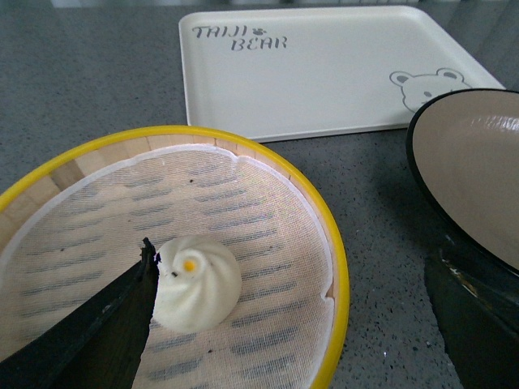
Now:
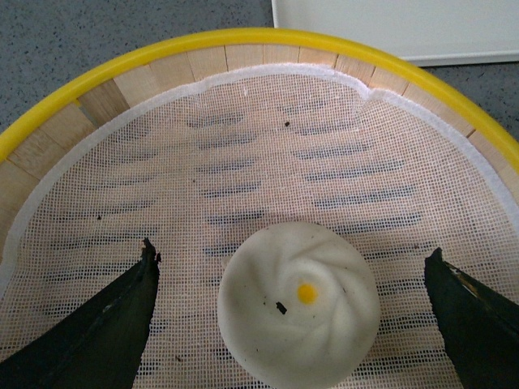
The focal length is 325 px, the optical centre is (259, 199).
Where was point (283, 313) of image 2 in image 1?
[175, 277]
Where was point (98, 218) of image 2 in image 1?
[61, 250]
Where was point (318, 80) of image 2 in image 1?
[208, 153]
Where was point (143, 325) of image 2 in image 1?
on the gripper
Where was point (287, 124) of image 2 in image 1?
[191, 181]
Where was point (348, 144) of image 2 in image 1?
[230, 190]
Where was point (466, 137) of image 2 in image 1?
[288, 179]
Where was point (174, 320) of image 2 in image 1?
hidden
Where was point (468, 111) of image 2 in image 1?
[286, 165]
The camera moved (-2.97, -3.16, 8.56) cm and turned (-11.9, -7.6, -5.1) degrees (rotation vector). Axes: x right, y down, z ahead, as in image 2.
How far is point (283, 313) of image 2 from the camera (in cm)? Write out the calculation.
In image 1: (175, 277)
Lens distortion: small
Corrected for the turn = (175, 277) rotated by (11.9, 7.6, 5.1) degrees = (218, 202)
Disparity in y = 202 − 313 = -111 px
Pixels from centre = 202 − 199 = 3 px
Depth = (focal length × move down − pixels from centre × move ahead) / disparity = (325 × (-3.16) − 3 × 8.56) / (-111) = (-1027 − 25.68) / (-111) = -1052.68 / (-111) = 9.5 cm
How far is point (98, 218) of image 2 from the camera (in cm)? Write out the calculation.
In image 1: (61, 250)
Lens distortion: small
Corrected for the turn = (61, 250) rotated by (11.9, 7.6, 5.1) degrees = (116, 166)
Disparity in y = 166 − 218 = -52 px
Pixels from centre = 166 − 199 = -33 px
Depth = (focal length × move down − pixels from centre × move ahead) / disparity = (325 × (-3.16) − (-33) × 8.56) / (-52) = (-1027 − (-282.48)) / (-52) = -744.52 / (-52) = 14.3 cm
